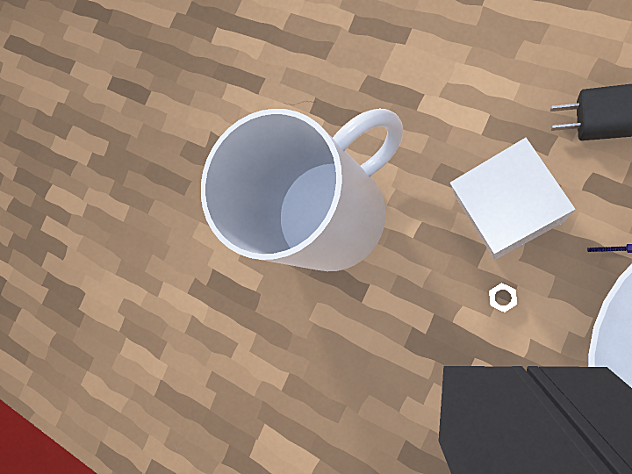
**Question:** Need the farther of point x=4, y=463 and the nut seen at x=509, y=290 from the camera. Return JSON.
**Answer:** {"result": "point x=4, y=463"}

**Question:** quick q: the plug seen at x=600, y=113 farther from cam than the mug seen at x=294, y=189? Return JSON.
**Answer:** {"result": false}

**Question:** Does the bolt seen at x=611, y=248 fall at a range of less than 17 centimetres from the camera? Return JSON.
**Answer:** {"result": false}

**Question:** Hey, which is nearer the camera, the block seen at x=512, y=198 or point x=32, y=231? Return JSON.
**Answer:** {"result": "block seen at x=512, y=198"}

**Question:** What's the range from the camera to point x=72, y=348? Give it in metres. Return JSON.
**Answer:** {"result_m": 0.449}

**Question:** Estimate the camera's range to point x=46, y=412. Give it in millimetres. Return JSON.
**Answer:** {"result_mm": 450}

